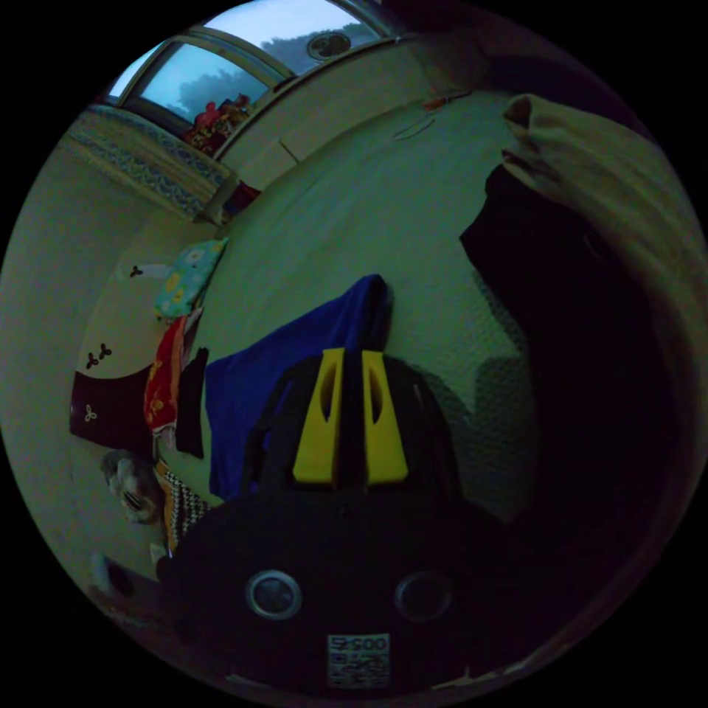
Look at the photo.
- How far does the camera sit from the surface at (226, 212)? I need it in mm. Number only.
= 1724
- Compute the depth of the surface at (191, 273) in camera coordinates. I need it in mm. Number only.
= 1256
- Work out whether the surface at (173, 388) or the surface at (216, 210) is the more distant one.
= surface at (216, 210)
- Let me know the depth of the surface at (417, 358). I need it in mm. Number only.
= 289
